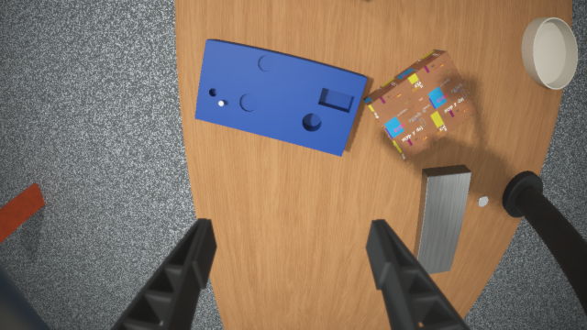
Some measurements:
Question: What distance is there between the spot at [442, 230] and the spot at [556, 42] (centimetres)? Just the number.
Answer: 37

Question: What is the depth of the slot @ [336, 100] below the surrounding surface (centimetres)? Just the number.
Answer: 2

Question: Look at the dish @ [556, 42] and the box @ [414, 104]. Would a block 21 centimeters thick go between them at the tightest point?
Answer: no

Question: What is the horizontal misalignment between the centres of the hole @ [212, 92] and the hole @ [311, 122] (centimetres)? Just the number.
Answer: 13

